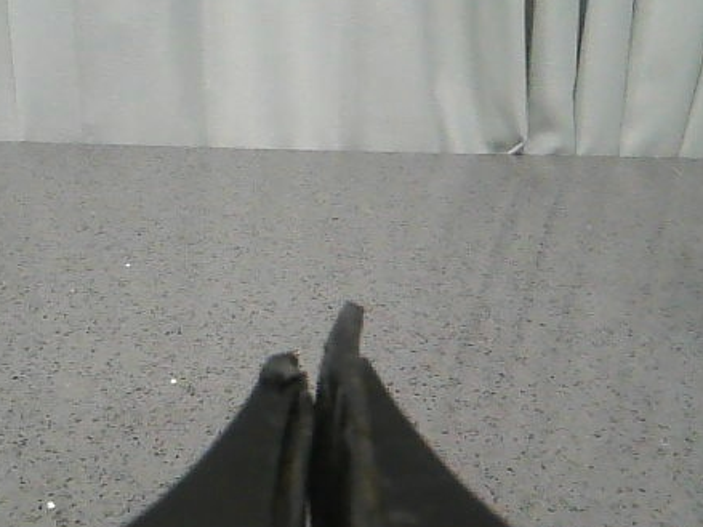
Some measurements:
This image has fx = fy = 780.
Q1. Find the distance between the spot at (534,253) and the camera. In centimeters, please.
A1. 62.4 centimeters

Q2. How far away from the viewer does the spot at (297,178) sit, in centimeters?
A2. 74.7 centimeters

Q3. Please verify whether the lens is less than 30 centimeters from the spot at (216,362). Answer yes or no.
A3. No

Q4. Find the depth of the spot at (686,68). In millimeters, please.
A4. 836 millimeters

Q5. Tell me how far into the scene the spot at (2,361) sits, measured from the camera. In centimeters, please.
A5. 44.5 centimeters

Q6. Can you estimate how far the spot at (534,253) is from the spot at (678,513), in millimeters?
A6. 278 millimeters

